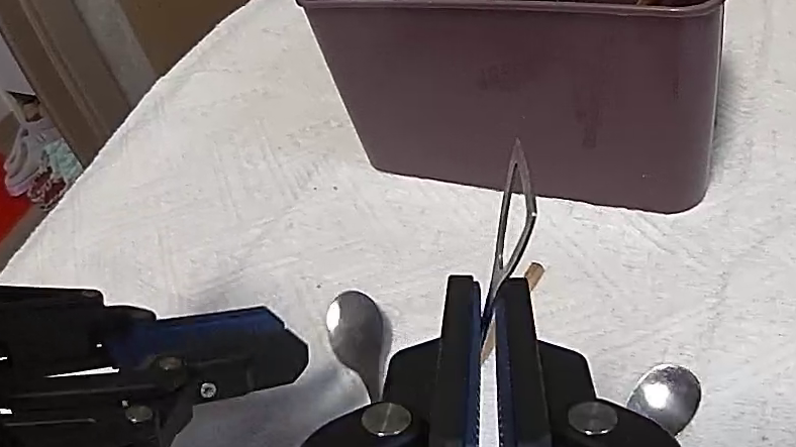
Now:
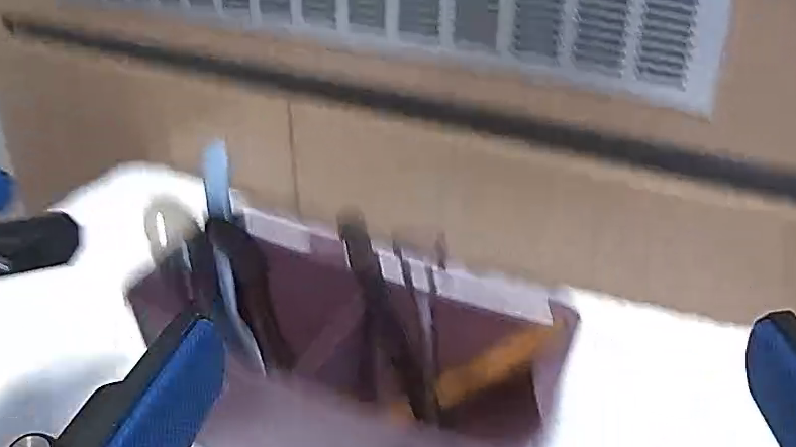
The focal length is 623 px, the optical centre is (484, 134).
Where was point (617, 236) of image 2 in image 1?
out of view
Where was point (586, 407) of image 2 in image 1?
[752, 69]
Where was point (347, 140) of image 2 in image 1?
out of view
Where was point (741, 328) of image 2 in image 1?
out of view
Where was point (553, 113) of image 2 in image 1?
out of view
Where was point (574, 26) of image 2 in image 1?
out of view
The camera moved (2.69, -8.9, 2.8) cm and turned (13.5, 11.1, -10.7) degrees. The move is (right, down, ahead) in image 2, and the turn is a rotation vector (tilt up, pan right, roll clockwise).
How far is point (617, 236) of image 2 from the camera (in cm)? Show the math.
Same point in image 1: out of view, so can't triangulate
Estimated depth ≈ 39.9 cm
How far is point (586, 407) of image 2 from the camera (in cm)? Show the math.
Same point in image 1: (752, 69)
Lens distortion: too large to triangulate
Estimated depth ≈ 32.9 cm
